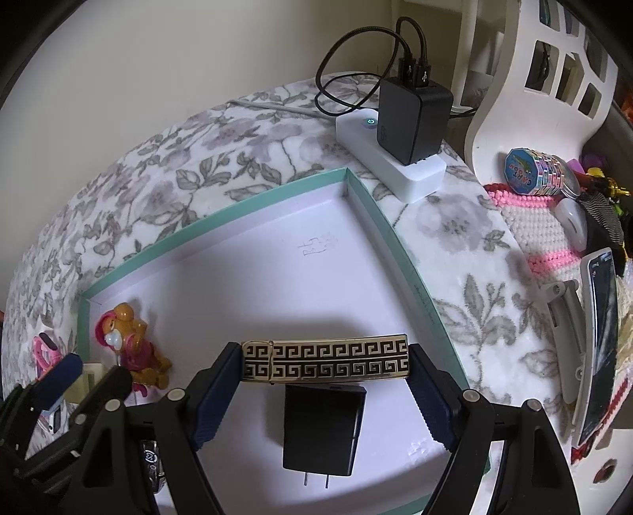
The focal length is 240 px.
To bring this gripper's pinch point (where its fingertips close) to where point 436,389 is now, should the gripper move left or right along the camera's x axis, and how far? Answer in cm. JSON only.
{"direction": "right", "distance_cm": 4.2}

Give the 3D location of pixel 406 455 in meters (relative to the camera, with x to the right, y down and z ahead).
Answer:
(0.053, 0.110, 0.116)

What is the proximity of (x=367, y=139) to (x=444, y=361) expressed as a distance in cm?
18.5

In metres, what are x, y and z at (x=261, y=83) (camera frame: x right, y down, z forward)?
(-0.105, -0.346, 0.318)

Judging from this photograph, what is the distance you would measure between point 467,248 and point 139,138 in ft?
1.77

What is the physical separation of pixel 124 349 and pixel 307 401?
143 millimetres

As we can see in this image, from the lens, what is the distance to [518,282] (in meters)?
0.15

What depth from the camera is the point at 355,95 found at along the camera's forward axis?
27.2 cm

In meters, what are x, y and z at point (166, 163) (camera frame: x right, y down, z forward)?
(-0.211, -0.158, 0.256)

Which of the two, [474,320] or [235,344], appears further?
[474,320]

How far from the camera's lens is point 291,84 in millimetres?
308

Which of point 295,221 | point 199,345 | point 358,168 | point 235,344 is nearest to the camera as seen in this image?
point 235,344

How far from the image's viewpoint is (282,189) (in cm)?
16.9

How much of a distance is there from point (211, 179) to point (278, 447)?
251 mm

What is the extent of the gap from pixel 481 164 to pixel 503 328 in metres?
0.18

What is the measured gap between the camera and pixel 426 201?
0.19 metres

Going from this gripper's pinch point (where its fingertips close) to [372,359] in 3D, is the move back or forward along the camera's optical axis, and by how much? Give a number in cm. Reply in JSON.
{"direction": "back", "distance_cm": 2.6}

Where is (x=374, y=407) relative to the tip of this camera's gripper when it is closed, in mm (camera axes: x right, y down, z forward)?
(32, 42, 2)

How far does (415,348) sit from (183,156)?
33.2 centimetres

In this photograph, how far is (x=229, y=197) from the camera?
210 millimetres

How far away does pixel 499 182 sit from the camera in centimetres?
20.8

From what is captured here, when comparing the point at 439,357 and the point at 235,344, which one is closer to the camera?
the point at 235,344

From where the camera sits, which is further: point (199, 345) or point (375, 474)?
point (199, 345)

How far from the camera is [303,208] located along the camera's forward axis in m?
0.19

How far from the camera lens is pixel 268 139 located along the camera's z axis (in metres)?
0.24

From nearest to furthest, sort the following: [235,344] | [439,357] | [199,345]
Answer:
[235,344] → [439,357] → [199,345]

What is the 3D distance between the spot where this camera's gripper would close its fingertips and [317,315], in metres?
0.03
